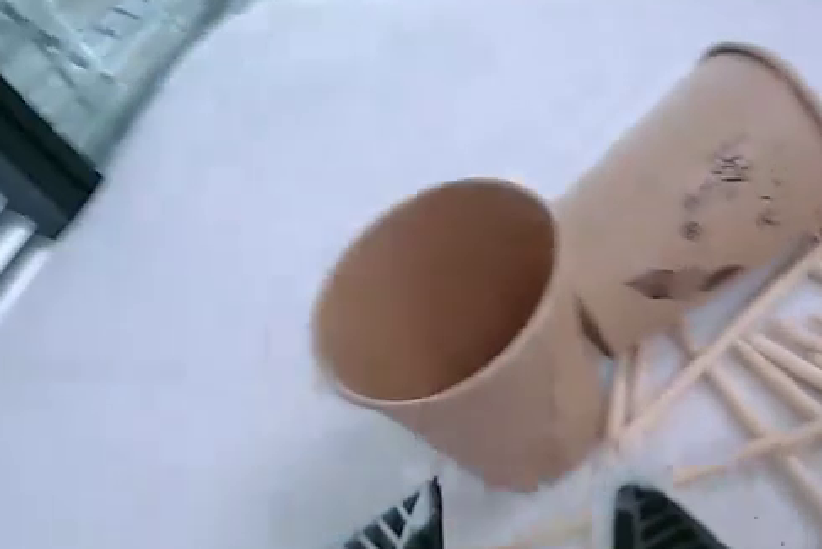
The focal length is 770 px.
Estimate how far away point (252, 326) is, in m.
0.299
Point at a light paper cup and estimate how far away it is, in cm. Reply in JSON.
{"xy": [453, 331], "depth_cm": 22.2}
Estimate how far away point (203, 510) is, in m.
0.267
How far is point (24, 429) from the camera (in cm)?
30.9
